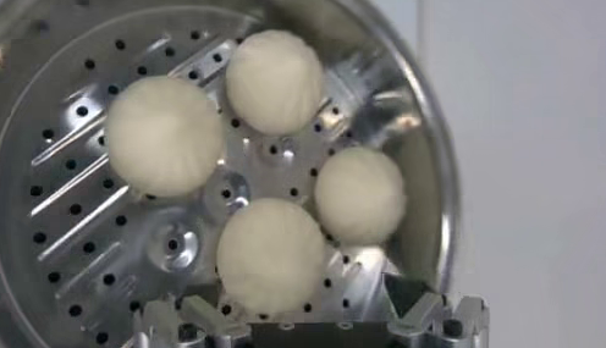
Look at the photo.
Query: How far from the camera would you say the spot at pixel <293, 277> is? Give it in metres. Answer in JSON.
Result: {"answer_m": 0.244}
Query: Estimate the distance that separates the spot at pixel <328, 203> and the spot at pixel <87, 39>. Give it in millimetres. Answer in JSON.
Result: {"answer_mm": 194}
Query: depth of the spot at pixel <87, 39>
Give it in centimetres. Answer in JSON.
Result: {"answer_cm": 26.4}
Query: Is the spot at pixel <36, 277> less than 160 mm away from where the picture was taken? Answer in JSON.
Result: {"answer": false}
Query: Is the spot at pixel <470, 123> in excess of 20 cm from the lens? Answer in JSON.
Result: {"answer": true}
